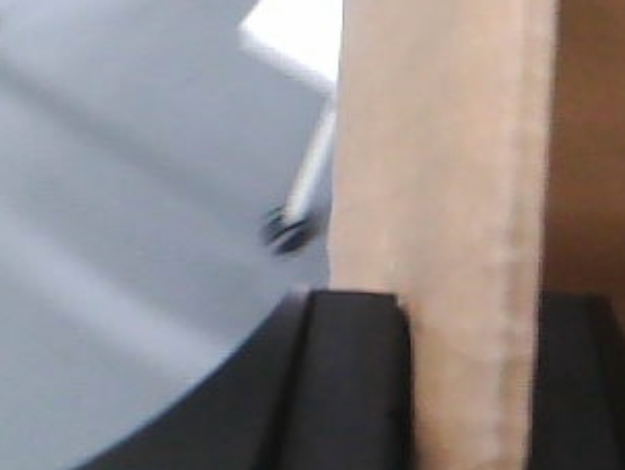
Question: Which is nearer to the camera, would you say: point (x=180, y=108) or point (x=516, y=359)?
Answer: Point (x=516, y=359)

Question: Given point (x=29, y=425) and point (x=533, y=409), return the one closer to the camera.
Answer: Point (x=533, y=409)

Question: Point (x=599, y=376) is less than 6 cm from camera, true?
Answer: Nope

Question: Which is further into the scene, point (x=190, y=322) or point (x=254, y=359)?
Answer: Point (x=190, y=322)

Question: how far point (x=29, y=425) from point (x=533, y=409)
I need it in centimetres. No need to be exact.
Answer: Approximately 124 cm

